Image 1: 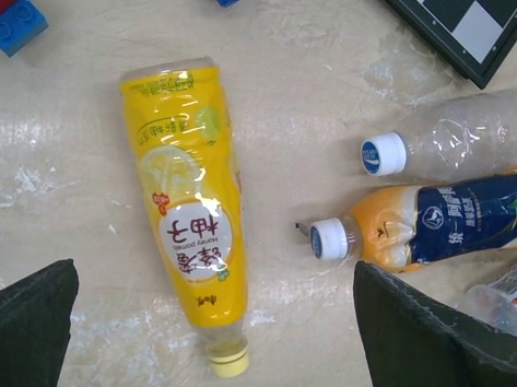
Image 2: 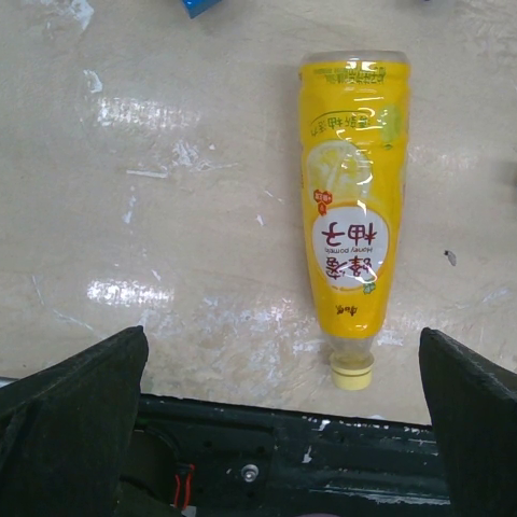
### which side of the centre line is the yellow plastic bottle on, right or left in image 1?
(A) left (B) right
(A)

